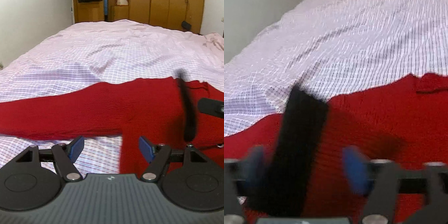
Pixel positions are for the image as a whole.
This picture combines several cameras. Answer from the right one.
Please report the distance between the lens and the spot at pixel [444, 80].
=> 30.4 centimeters
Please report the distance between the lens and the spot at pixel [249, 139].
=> 34.4 centimeters
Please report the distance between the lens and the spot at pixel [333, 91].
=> 39.9 centimeters
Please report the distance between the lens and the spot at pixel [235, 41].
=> 221.6 centimeters
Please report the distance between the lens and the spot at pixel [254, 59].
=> 66.4 centimeters
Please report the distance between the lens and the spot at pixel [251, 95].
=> 42.9 centimeters
